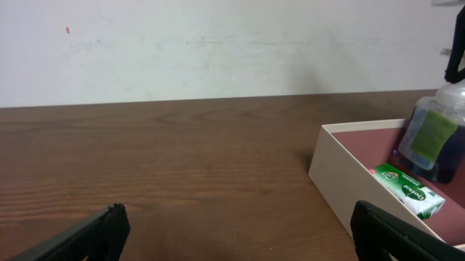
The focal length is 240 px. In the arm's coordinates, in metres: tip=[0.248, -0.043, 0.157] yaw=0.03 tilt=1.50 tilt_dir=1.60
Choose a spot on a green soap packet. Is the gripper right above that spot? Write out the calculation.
Green soap packet: pixel (422, 200)
Where the gripper would land: below the picture
Gap right in the picture ≈ 0.237 m
Gap up in the picture ≈ 0.140 m
Picture right, in the arm's axes = (cos(yaw), sin(yaw)) = (cos(0.03), sin(0.03)) = (1.000, 0.030)
Picture up, in the arm's axes = (-sin(yaw), cos(yaw)) = (-0.030, 1.000)
Move = gap right × picture right + gap up × picture up = 0.237 × (1.000, 0.030) + 0.140 × (-0.030, 1.000) = (0.233, 0.147) m
New position = tip + move = (0.248, -0.043) + (0.233, 0.147) = (0.481, 0.104) m
Distance to move = √(0.233² + 0.147²) = 0.275 m
Lined up (within 0.02 m)? 0.275 ≥ 0.02, so no
